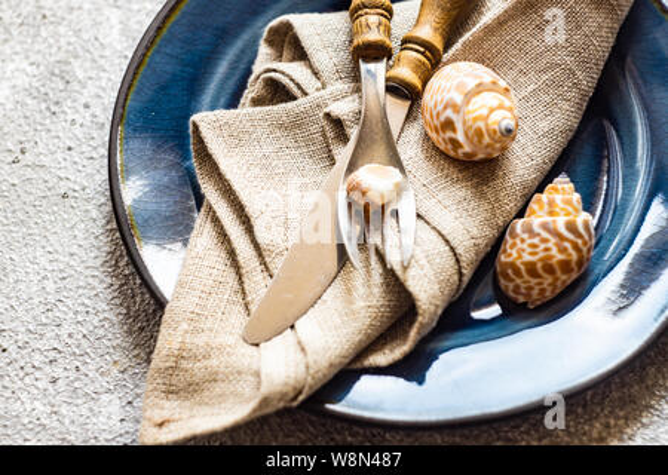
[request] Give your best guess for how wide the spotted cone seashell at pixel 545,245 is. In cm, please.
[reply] ~3.5 cm
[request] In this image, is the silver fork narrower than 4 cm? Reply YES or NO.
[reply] YES
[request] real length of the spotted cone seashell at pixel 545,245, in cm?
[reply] ~5.2 cm
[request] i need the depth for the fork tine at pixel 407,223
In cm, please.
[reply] ~40.5 cm
